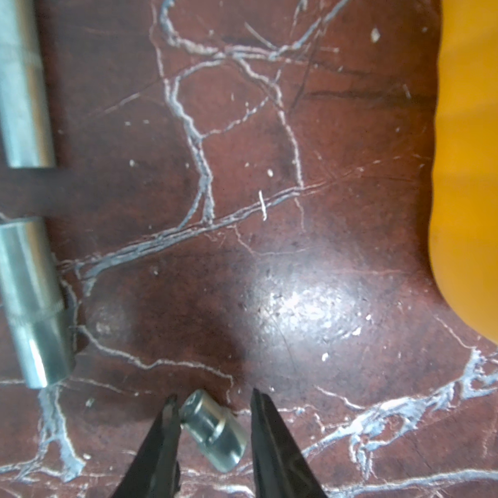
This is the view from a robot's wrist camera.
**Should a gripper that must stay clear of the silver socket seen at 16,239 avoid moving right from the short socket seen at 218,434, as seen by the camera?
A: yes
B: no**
B

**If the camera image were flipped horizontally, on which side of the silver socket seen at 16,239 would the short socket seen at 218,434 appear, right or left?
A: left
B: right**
A

